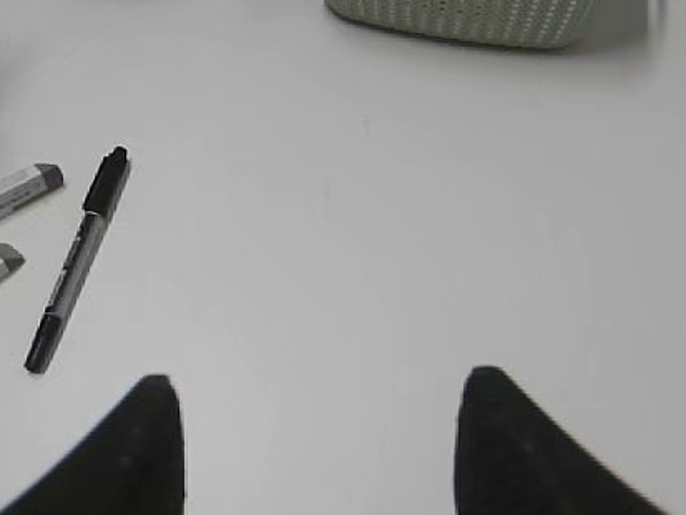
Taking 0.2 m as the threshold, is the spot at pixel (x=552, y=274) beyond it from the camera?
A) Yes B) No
A
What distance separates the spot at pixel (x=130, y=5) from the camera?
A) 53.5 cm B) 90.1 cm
A
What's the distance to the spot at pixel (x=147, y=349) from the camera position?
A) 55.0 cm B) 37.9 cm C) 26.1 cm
B
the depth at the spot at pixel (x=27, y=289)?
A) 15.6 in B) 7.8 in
A
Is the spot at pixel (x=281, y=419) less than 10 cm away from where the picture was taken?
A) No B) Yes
A
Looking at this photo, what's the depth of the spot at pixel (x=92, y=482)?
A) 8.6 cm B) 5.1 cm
A
